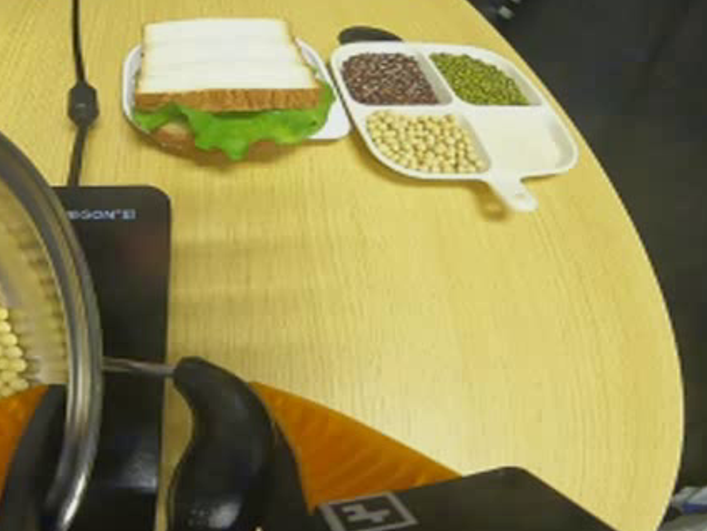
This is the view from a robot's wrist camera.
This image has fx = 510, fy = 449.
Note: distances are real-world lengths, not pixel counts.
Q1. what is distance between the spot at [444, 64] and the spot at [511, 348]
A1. approximately 0.239 m

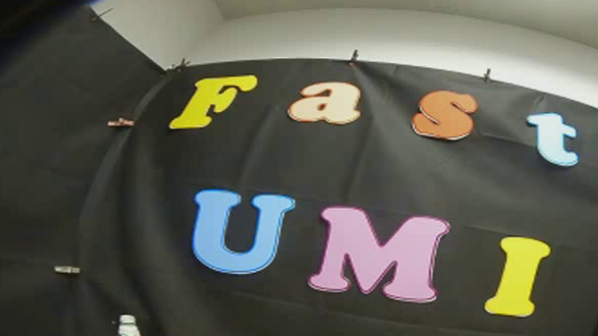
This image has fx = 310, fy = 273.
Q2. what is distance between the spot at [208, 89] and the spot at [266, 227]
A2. approximately 0.689 m

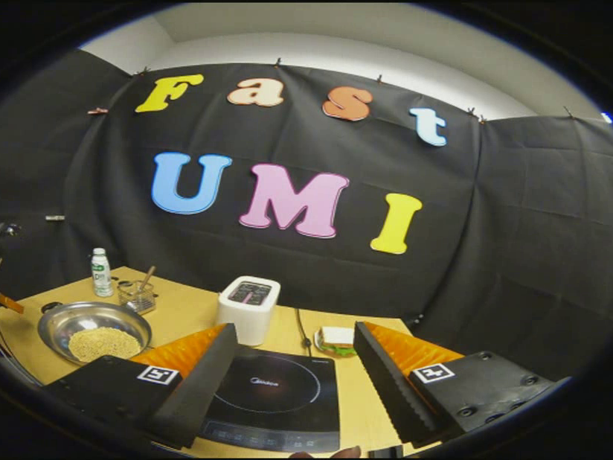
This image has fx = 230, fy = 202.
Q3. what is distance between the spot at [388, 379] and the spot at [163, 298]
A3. approximately 0.721 m

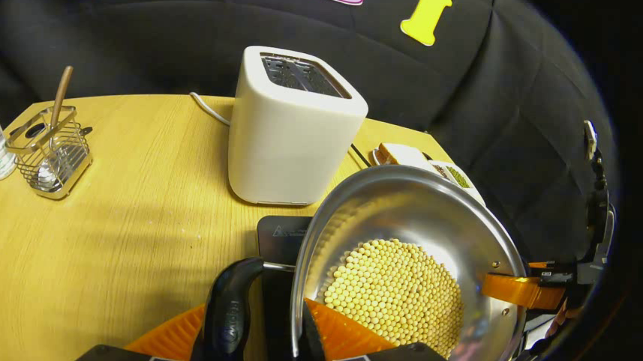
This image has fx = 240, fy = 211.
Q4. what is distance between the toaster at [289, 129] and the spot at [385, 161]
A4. approximately 0.249 m

